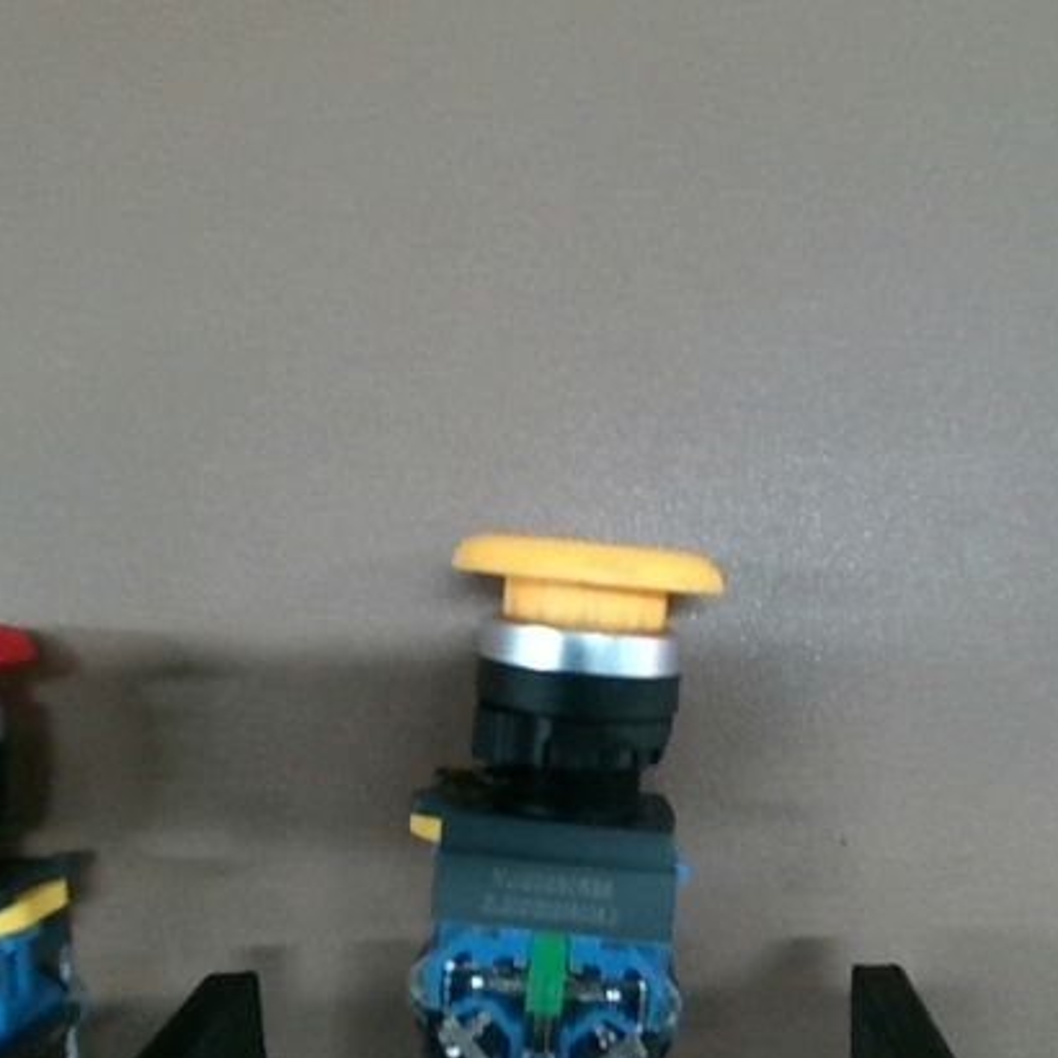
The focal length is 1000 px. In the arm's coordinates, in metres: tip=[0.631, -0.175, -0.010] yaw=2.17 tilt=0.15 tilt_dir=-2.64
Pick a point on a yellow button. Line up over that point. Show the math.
Yellow button: at (556, 824)
Going straight down, the gripper lands at: (557, 986)
Gap right in the picture ≈ 0.001 m
Gap up in the picture ≈ 0.031 m
Picture right, in the arm's axes = (cos(yaw), sin(yaw)) = (cos(2.17), sin(2.17)) = (-0.564, 0.826)
Picture up, in the arm's axes = (-sin(yaw), cos(yaw)) = (-0.826, -0.564)
Move = gap right · picture right + gap up · picture up = 0.001 · (-0.564, 0.826) + 0.031 · (-0.826, -0.564) = (-0.026, -0.017) m
Goal = tip + move = (0.631, -0.175) + (-0.026, -0.017) = (0.605, -0.192) m
Distance to move = √((-0.026)² + (-0.017)²) = 0.031 m
Lined up before moving (within 0.02 m)? 0.031 ≥ 0.02, so no
